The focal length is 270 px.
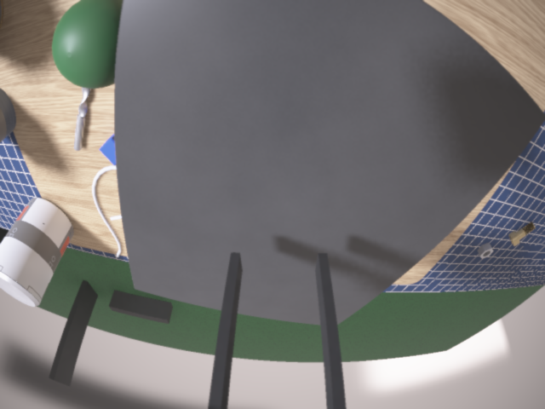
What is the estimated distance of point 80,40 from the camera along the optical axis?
0.09 metres

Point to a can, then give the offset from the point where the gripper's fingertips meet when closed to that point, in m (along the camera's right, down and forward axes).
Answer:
(33, 250), offset (-0.250, 0.024, 0.084)

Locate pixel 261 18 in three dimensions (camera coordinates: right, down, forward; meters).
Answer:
(-0.003, -0.055, 0.066)

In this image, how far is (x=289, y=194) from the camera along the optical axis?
11.5 centimetres

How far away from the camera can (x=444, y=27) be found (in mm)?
62

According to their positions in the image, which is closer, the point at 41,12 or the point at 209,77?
the point at 209,77

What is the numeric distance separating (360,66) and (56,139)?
0.821 ft

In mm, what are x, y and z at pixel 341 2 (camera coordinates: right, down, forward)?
(20, -59, 62)

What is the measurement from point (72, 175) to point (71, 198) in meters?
0.04

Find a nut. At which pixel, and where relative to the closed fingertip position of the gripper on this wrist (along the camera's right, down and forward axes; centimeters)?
[484, 250], offset (26.9, 3.5, 15.3)

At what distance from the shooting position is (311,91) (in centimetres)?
8.3

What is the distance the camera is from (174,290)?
0.599ft

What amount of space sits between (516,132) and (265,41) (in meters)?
0.11

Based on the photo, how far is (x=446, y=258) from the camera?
0.29 m

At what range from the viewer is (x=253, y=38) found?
71 mm

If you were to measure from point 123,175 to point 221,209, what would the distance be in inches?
1.90

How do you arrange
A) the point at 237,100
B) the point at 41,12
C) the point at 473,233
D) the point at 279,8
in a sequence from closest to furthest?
1. the point at 279,8
2. the point at 237,100
3. the point at 41,12
4. the point at 473,233

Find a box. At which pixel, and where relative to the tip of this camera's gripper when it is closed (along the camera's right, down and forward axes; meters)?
[302,145], offset (0.008, -0.046, -0.019)

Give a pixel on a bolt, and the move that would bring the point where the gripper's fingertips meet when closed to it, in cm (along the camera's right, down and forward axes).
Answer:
(521,233), offset (31.9, 1.3, 12.7)

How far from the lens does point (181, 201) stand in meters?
0.12

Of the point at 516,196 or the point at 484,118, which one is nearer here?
the point at 484,118

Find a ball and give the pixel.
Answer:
(88, 43)
